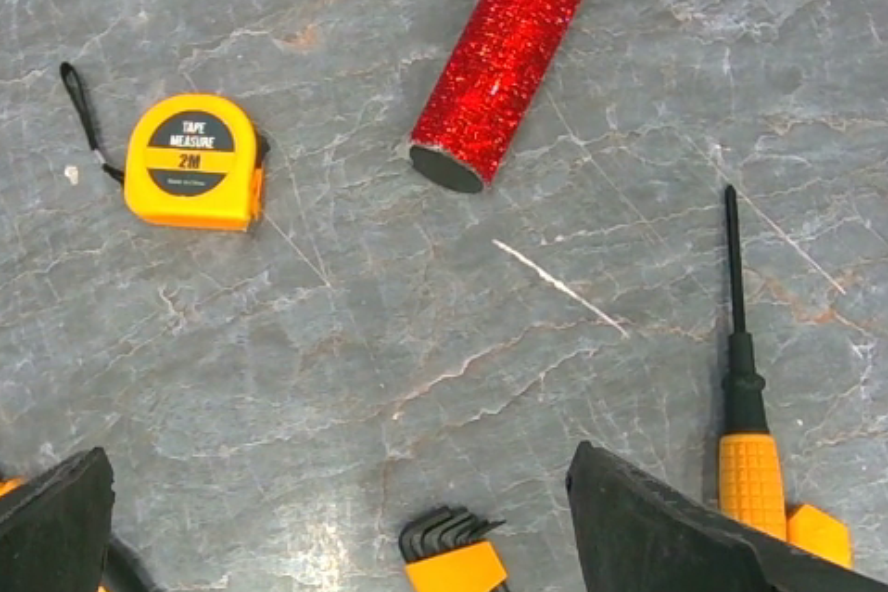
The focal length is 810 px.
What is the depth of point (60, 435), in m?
0.359
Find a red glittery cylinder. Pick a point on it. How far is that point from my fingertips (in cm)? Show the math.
Where the fingertips would meet: at (341, 470), depth ~ 14.9 cm
Red glittery cylinder: at (462, 93), depth ~ 32.4 cm
Forward = object depth - fingertip depth = 32.4 - 14.9 = 17.5 cm
Right of the fingertips ~ 4.6 cm
Down from the fingertips ~ -13.0 cm
Straight-line distance = sqrt(forward**2 + right**2 + down**2) = sqrt(17.5**2 + 4.6**2 + (-13.0)**2) = 22.3 cm
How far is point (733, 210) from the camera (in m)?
0.336
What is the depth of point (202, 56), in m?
0.380
